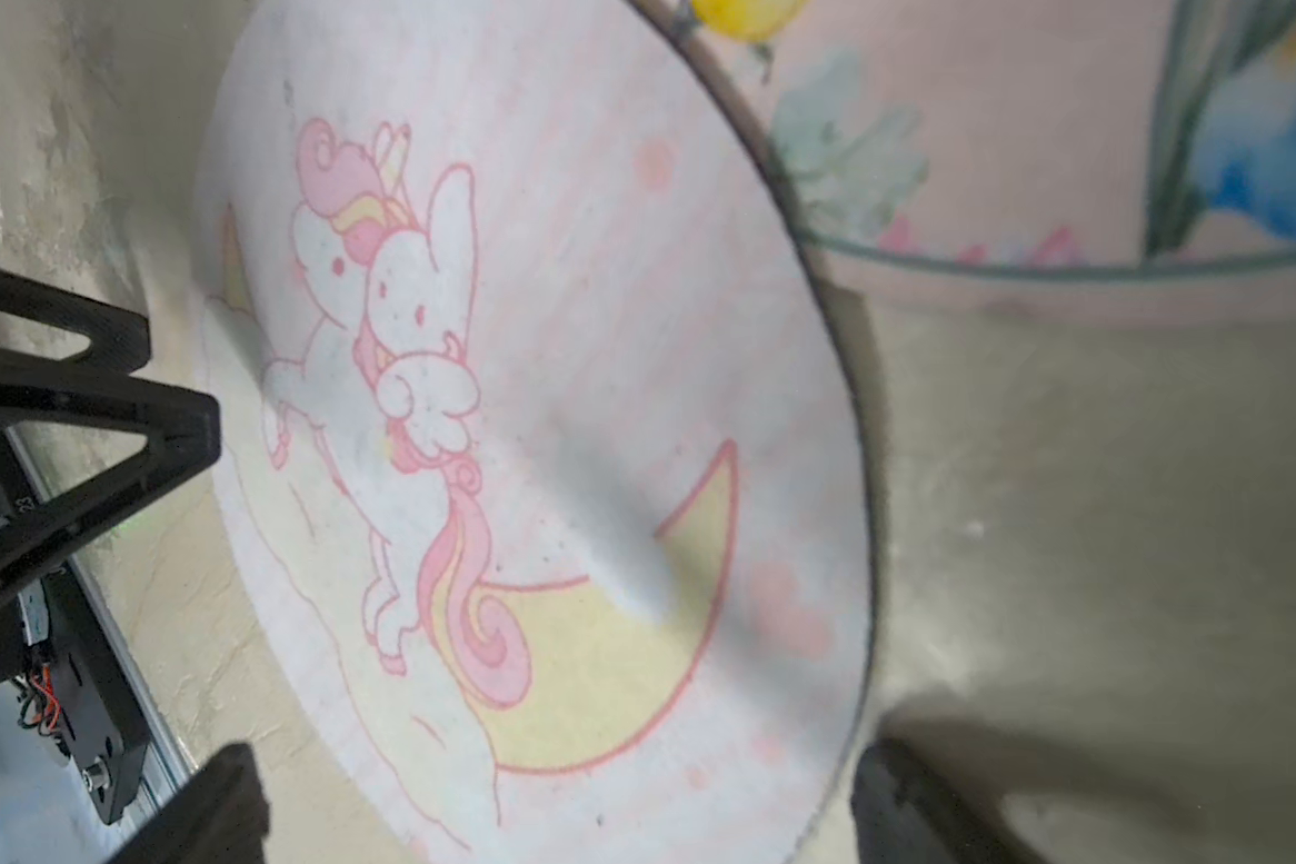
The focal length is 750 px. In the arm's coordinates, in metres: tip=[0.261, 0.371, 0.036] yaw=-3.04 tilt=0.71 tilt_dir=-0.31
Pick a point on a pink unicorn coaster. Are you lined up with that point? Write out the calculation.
Pink unicorn coaster: at (537, 423)
Spot straight below the gripper: (681, 688)
Gap right in the image: about -0.029 m
Gap up in the image: about 0.035 m
Image right, in the arm's axes = (cos(yaw), sin(yaw)) = (cos(-3.04), sin(-3.04)) = (-0.995, -0.101)
Image up, in the arm's axes = (-sin(yaw), cos(yaw)) = (0.101, -0.995)
Move = gap right * image right + gap up * image up = -0.029 * (-0.995, -0.101) + 0.035 * (0.101, -0.995) = (0.032, -0.032) m
New position = tip + move = (0.261, 0.371) + (0.032, -0.032) = (0.293, 0.339) m
Length of the move = sqrt(0.032^2 + (-0.032)^2) = 0.045 m
Lined up (within 0.02 m)? 0.045 >= 0.02, so no
